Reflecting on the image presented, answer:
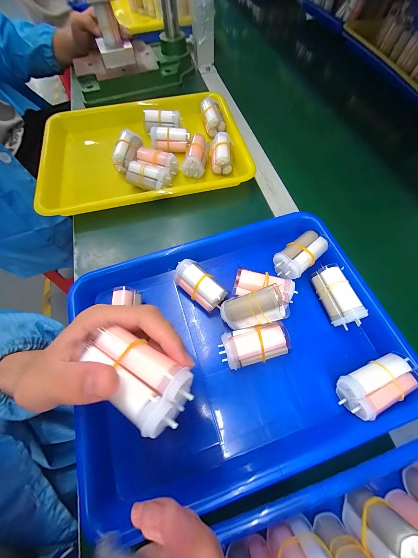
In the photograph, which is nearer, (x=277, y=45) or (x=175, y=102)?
(x=175, y=102)

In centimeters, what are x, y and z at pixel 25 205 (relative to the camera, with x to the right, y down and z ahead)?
(-44.3, -17.7, 51.5)

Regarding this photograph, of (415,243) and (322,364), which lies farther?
(415,243)

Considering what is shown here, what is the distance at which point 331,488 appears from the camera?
17.3 centimetres

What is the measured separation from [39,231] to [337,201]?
2.754 ft

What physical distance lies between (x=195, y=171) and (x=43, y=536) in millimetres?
489

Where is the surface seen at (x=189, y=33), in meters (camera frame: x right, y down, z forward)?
(-0.042, -0.537, 0.467)

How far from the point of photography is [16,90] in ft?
2.01

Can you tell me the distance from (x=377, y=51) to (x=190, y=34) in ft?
1.41

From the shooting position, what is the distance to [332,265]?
24.7 centimetres

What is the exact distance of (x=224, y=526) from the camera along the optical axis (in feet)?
0.54

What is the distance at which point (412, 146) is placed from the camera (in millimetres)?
459

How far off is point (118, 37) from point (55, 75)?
0.29 m

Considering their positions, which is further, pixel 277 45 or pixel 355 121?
pixel 277 45

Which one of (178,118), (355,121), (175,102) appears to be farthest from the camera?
(355,121)

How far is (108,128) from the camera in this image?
0.43 m

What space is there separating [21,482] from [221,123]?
55.4 centimetres

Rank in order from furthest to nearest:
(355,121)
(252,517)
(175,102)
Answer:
(355,121)
(175,102)
(252,517)

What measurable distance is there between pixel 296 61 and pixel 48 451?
3.720 feet

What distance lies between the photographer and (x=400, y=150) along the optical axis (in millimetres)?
481

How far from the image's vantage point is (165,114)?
379 millimetres

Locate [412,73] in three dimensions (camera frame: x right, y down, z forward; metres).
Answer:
(0.415, -0.418, 0.434)

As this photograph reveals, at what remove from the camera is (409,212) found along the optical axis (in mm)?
500
